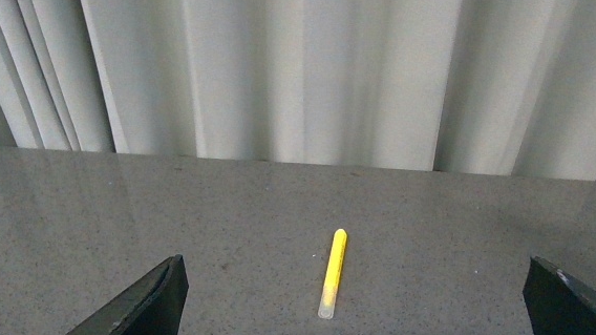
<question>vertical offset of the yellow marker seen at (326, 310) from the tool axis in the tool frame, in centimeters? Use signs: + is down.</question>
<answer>25</answer>
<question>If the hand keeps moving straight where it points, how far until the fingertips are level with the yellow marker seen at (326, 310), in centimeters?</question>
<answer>23</answer>
